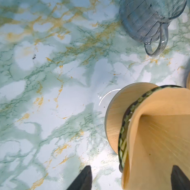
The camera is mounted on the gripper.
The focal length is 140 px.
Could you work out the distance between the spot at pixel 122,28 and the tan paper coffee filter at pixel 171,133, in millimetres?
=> Just about 219 mm.
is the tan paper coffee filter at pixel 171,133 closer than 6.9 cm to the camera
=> No
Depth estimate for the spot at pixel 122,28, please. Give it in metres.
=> I'd say 0.279 m.
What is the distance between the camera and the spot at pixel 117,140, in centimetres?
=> Estimated at 17.1 cm.
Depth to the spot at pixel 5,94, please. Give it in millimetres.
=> 274 mm from the camera.
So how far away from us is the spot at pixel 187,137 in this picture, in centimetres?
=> Looks like 12.9 cm.
